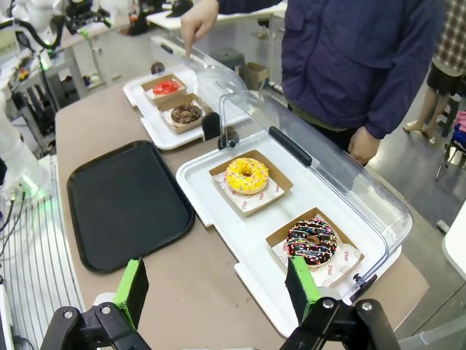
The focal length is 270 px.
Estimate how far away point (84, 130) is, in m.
0.804
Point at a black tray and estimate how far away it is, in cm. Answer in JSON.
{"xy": [129, 207], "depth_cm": 58.7}
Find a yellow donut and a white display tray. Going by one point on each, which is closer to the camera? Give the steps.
Yellow donut: pixel (246, 174), depth ~ 59.0 cm
White display tray: pixel (245, 233), depth ~ 51.1 cm
Compare the depths: 51.1 < 59.0
Closer to the camera: white display tray
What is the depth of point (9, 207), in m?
0.635
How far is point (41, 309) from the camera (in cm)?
44.6
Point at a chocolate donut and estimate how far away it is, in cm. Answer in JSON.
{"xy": [316, 231], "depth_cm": 46.3}
